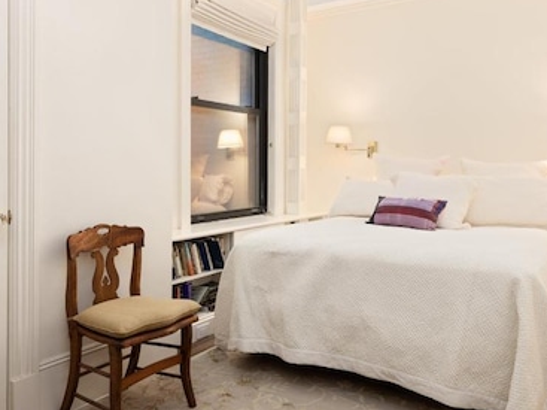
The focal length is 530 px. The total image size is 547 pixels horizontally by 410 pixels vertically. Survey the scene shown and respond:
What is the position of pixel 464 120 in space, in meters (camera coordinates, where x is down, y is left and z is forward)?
(-0.67, -1.51, 4.17)

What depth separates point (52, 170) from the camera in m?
2.25

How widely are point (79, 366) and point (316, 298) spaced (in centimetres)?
111

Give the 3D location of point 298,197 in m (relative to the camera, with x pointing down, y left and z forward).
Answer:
(-0.07, -0.22, 4.56)

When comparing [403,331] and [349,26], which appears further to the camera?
[349,26]

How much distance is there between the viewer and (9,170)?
2.11 metres

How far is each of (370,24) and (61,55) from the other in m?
3.02

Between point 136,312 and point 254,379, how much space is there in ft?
2.80

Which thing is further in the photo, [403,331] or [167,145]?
[167,145]

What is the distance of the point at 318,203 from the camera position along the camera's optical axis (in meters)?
4.94

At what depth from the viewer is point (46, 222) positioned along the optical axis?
223 cm

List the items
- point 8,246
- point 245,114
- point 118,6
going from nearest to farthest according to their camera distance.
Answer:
point 8,246
point 118,6
point 245,114

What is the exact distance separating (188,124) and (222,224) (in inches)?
30.1

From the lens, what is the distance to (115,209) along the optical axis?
8.40ft

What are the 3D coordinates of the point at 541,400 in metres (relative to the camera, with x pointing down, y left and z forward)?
(0.73, -1.00, 2.00)

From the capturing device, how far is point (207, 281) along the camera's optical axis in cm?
374

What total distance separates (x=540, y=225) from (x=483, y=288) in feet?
4.66

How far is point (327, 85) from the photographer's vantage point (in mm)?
4812

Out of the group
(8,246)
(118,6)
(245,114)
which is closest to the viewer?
(8,246)

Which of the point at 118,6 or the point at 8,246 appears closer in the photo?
the point at 8,246

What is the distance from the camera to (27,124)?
6.95 ft

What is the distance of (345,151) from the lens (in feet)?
15.6

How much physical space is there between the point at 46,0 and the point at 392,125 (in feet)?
9.89
